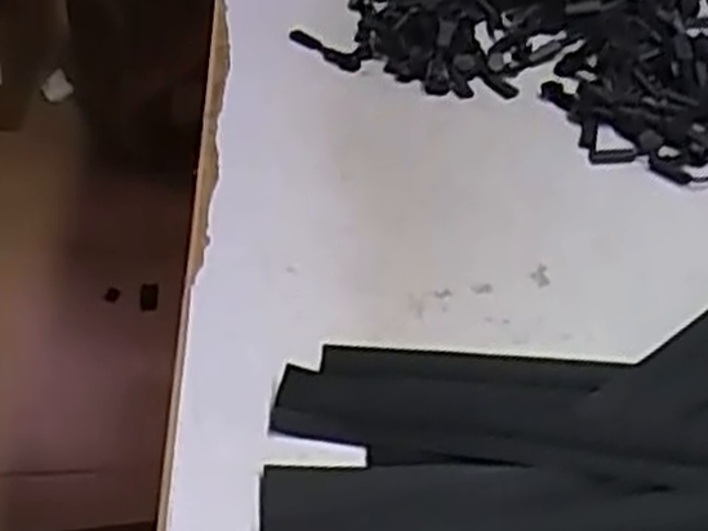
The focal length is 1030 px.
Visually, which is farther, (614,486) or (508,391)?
(508,391)

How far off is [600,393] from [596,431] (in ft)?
0.07

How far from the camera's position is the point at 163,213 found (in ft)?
5.20

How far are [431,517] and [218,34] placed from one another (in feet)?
1.33

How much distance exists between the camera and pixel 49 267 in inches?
67.13

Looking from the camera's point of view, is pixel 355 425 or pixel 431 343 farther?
pixel 431 343

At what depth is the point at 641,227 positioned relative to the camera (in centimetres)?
53.7

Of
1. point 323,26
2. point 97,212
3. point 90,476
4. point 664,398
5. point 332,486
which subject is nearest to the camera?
point 332,486

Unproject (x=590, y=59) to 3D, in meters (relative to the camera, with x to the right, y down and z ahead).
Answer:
(0.147, -0.130, 0.659)

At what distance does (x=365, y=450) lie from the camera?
0.42 metres

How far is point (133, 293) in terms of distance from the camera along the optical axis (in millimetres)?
1602

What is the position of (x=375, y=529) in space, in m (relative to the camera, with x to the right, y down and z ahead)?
(0.007, 0.096, 0.390)

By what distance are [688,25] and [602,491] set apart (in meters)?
0.39

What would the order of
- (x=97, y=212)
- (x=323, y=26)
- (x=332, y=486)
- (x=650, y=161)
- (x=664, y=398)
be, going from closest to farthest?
(x=332, y=486) → (x=664, y=398) → (x=650, y=161) → (x=323, y=26) → (x=97, y=212)

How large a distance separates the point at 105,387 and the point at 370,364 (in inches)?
47.42

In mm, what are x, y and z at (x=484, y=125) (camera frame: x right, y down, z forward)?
(76, -83, 620)

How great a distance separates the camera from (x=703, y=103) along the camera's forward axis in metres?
0.62

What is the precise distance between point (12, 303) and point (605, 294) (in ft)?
4.76

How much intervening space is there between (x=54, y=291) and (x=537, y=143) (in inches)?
49.09

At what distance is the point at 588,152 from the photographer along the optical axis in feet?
1.95

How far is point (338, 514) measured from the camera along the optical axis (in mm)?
396

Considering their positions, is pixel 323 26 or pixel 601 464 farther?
pixel 323 26

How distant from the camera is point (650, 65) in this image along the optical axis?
647 millimetres
